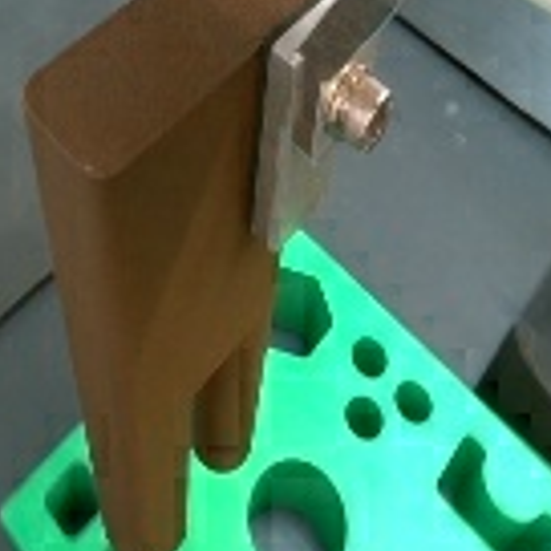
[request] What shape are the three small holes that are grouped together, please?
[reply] The three small holes are round.
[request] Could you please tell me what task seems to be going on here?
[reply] The gripper seems to be working at a board with shaped cutouts, possibly to insert or remove a piece.
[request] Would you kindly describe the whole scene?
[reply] A brown gripper part with a metal bracket and a bolt reaches down over a bright green board. The board has several cutouts of different shapes, including round holes and an angular one. It rests on a dark grey surface, with a dark object partly visible at the right edge.
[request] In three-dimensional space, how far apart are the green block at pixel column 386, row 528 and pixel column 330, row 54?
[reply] About 0.271 m.
